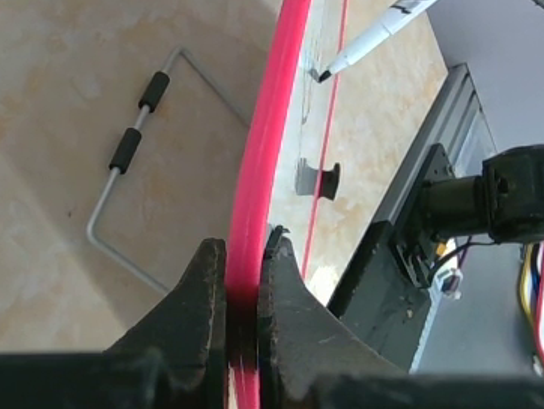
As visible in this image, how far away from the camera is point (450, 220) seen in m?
0.621

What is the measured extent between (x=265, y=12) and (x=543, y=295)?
27.63 inches

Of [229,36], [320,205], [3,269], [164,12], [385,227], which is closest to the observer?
[3,269]

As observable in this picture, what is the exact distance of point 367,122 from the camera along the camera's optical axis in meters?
0.587

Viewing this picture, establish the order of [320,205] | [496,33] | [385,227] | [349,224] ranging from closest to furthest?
1. [320,205]
2. [349,224]
3. [385,227]
4. [496,33]

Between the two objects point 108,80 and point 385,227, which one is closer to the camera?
point 108,80

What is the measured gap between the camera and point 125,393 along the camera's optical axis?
0.128 ft

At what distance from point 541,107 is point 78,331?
0.763m

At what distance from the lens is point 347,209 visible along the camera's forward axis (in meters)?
0.532

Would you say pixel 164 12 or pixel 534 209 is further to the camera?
pixel 534 209

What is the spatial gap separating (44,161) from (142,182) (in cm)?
6.4

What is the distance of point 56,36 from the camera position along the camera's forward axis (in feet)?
0.985

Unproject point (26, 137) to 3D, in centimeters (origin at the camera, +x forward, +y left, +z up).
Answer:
(28.0, 12.1, 3.3)

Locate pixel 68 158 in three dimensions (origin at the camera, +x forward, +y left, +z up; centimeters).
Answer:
(29.9, 10.6, 2.4)

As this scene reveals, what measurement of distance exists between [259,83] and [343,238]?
161mm

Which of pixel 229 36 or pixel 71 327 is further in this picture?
pixel 229 36

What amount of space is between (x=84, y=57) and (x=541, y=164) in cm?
42.9

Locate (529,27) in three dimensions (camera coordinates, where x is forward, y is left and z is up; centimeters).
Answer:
(78.9, -34.4, 23.7)

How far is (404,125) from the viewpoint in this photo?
66.6 cm

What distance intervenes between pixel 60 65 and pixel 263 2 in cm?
21.2

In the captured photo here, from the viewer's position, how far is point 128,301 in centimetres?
32.0

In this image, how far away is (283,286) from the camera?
11.5cm

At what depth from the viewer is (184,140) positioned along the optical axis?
1.210 ft
